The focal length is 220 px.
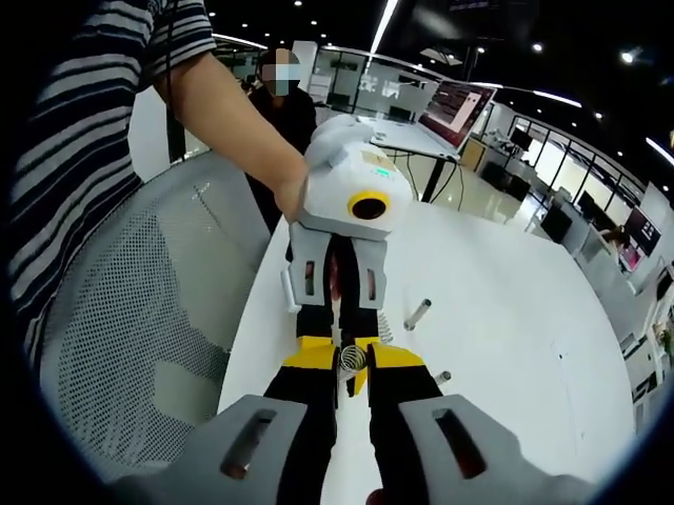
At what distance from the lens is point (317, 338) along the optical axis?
14.1cm

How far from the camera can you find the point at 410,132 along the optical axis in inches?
25.35

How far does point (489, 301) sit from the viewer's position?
35.2cm

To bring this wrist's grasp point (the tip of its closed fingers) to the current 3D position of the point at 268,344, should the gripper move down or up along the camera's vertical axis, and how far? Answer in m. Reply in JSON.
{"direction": "down", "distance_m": 0.049}

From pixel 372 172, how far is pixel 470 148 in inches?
206.67

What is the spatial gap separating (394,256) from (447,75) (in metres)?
5.760

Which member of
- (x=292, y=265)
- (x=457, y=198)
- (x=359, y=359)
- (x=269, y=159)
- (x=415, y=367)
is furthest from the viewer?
(x=457, y=198)

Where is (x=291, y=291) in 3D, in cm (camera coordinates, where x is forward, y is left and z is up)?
(14.9, 3.8, -2.9)

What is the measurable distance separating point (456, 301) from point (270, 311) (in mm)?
293

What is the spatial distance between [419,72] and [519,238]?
523.7cm

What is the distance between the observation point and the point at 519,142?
10.299 feet

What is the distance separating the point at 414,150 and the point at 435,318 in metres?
0.416

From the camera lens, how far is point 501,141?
12.296 ft

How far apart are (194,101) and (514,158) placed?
5475 millimetres

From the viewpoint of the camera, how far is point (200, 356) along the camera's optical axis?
0.640 feet

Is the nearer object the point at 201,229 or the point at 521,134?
the point at 201,229

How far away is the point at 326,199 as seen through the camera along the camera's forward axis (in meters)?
0.138

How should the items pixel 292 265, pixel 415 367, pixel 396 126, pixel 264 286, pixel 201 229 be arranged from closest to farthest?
pixel 415 367
pixel 292 265
pixel 201 229
pixel 264 286
pixel 396 126

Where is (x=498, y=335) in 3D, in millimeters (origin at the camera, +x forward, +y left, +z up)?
(294, -259, -144)

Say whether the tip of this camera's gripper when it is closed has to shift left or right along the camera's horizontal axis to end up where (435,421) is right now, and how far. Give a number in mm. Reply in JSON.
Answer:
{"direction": "right", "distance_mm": 21}

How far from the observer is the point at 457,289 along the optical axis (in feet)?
1.182

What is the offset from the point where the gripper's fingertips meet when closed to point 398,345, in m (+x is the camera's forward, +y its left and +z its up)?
(0.138, -0.064, -0.061)

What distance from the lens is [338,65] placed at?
3.700m

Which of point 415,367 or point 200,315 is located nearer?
point 415,367

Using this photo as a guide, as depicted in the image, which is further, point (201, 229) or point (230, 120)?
point (201, 229)

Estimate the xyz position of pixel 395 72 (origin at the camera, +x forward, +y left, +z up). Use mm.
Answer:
(3778, -1119, 4049)

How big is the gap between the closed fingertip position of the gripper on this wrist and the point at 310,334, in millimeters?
32
